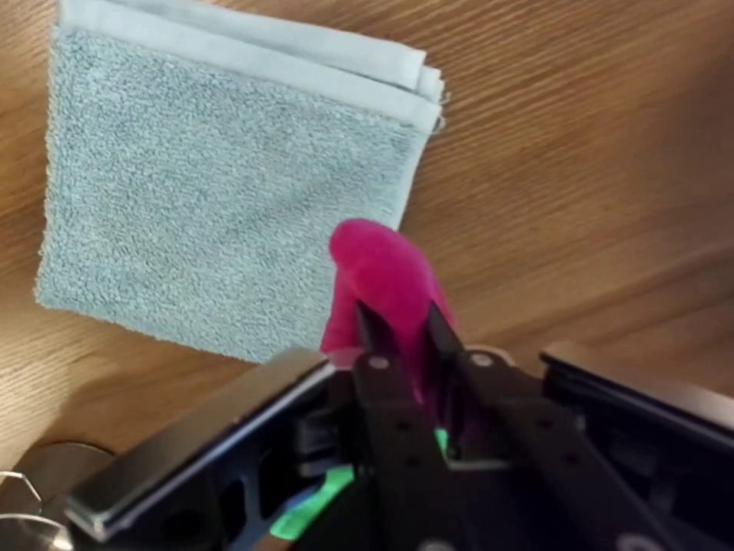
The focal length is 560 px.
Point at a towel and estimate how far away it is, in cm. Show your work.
Position in the image: (244, 123)
Edge pixels: (47, 144), (401, 218)
Size in pixels = √((401 − 47)² + (218 − 144)²) = 362 px
Physical size ≈ 18.1 cm
Distance from the camera = focal length × physical size ÷ size in pixels = 560 × 18.1 ÷ 362 = 28.0 cm
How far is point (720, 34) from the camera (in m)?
0.261
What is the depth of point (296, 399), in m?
0.111
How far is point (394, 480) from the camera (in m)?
0.087
